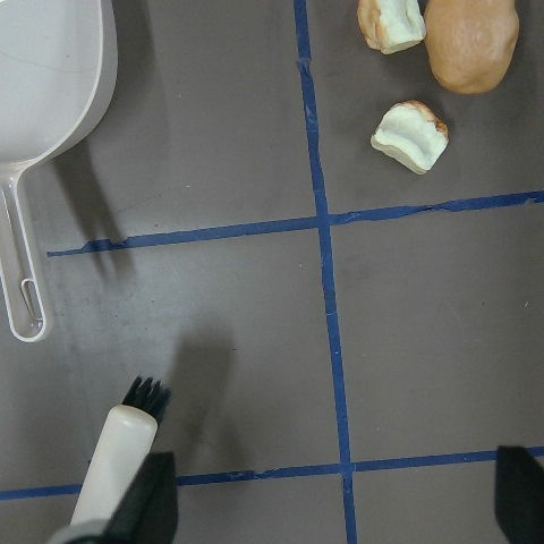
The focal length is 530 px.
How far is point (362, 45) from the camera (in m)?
0.429
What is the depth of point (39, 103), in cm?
44.6
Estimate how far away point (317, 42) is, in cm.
43.0
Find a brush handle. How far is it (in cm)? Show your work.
Location: (129, 427)
Edge pixels: (96, 518), (137, 409)
Size in pixels = √((137 - 96)² + (518 - 409)²) = 116 px
Actual size ≈ 9.6 cm
Depth = focal length × actual size / size in pixels = 530 × 9.6 / 116 = 43.9 cm
